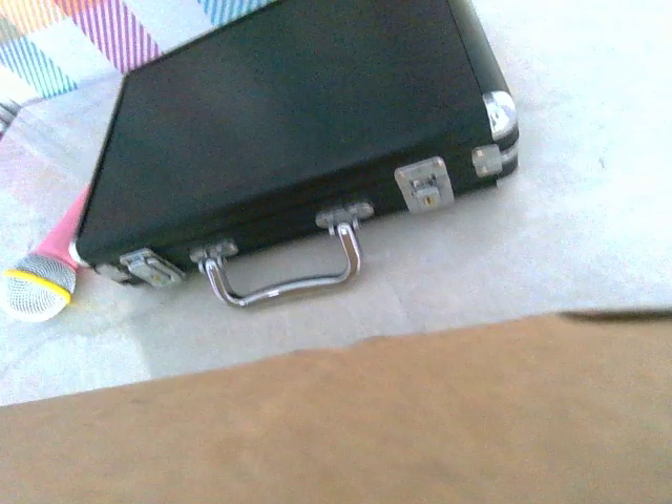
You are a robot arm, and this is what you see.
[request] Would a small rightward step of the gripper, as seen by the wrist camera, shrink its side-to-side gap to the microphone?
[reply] no
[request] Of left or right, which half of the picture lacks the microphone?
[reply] right
